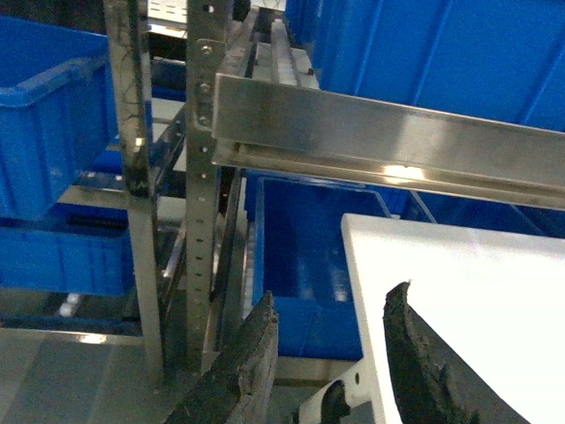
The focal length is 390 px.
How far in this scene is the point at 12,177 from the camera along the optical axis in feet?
1.487

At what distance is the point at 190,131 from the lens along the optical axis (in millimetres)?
564

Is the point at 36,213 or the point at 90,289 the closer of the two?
the point at 36,213

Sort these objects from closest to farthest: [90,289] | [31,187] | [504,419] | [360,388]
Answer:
[504,419]
[31,187]
[360,388]
[90,289]

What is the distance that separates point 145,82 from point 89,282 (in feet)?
1.867

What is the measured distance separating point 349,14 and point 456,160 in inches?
8.04

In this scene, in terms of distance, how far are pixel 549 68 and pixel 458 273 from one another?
252 millimetres

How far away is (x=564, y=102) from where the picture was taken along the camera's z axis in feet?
1.402

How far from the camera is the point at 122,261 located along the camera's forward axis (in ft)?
2.890

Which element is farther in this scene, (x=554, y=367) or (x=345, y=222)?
(x=345, y=222)

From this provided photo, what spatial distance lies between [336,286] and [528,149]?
63.9cm

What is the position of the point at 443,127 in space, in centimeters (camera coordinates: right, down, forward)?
(17.5, -9.2, 42.0)

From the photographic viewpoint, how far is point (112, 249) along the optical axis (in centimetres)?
85.2

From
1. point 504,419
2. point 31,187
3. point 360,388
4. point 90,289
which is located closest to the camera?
point 504,419

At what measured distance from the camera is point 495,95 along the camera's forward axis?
1.383ft

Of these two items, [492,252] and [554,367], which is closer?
[554,367]

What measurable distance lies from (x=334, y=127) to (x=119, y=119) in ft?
0.953

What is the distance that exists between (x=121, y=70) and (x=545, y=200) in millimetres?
562

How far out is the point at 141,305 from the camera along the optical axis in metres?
0.782

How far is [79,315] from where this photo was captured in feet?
3.467

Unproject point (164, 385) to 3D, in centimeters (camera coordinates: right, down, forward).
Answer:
(-30.4, 44.8, 101.4)

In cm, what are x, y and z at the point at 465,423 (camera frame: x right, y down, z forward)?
(2.9, 3.3, 6.0)

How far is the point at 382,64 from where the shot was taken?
1.318 ft
